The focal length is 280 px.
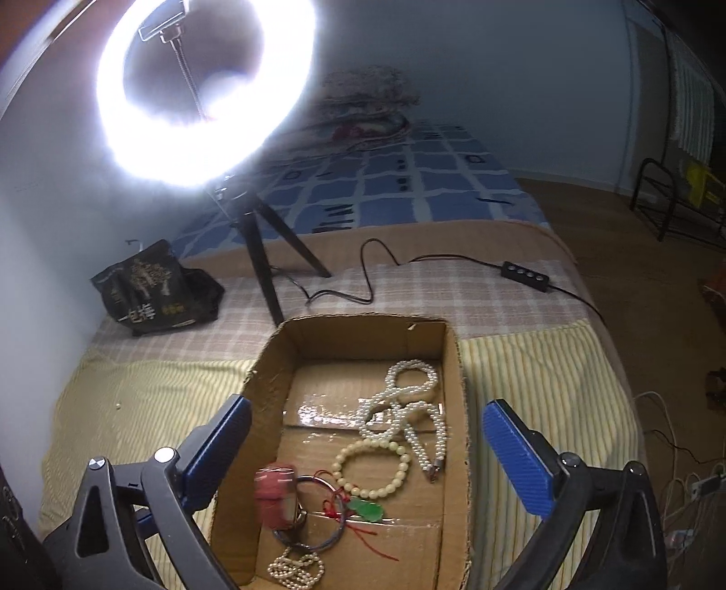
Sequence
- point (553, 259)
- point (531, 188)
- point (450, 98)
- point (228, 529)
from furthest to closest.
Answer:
point (531, 188)
point (450, 98)
point (553, 259)
point (228, 529)

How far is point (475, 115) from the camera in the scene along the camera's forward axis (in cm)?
107.4

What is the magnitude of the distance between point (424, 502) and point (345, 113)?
3.382ft

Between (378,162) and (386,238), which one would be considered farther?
(378,162)

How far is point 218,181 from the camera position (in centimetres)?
25.9

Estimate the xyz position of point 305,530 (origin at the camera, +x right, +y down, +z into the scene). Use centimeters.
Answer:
(-4.9, 17.8, 17.9)

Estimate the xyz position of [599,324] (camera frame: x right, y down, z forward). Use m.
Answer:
(0.296, 0.011, 0.260)

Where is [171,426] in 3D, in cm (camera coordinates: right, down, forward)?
(-24.1, 13.8, 26.8)

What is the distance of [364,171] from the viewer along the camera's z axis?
2.377ft

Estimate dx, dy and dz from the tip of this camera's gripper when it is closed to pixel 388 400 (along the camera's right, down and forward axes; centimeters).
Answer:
(2.0, 3.9, 11.2)

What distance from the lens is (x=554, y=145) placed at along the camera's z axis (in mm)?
1084

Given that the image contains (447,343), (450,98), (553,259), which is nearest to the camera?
(447,343)

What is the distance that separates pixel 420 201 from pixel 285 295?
347 millimetres

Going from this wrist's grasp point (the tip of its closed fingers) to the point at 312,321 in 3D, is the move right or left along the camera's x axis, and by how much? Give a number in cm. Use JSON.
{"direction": "left", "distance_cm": 4.9}

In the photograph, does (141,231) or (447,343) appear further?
(141,231)

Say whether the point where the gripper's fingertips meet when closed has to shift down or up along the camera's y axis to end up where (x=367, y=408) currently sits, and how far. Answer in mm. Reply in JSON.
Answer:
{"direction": "down", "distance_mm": 45}

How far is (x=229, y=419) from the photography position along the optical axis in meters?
0.088

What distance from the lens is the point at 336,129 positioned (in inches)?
32.47

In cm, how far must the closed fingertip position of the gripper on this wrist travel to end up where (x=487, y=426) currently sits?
5.8

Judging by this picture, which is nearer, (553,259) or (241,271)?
(553,259)

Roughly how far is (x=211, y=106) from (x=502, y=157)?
1.542 meters

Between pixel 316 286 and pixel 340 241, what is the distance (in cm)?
10.7

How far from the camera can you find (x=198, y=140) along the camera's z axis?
8.07 inches

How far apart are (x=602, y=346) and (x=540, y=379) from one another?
10.1cm

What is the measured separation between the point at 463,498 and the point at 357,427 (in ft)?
0.387

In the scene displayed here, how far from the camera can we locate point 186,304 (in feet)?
1.139

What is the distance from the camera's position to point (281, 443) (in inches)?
9.41
